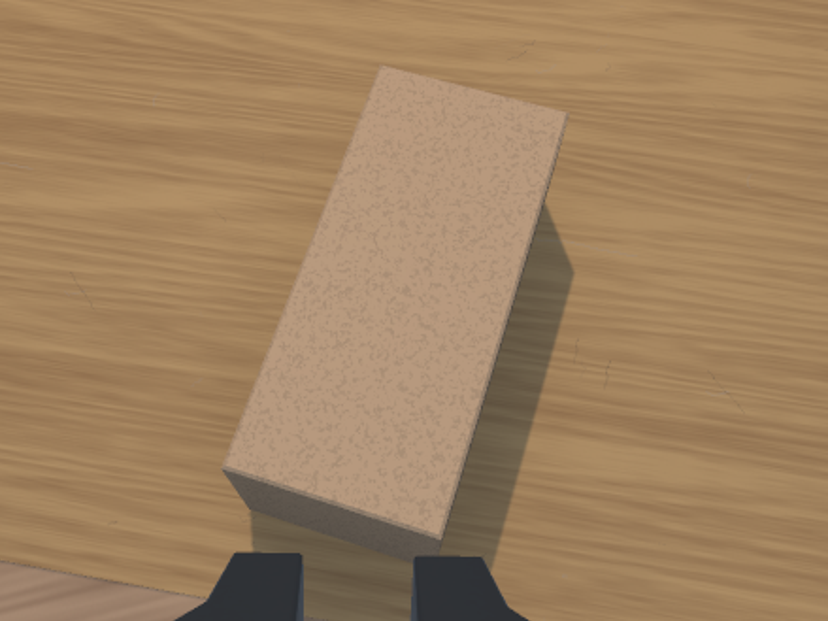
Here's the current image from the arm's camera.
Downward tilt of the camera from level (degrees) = 67
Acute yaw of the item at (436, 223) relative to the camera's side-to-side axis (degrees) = 73
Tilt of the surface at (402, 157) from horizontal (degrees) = 0
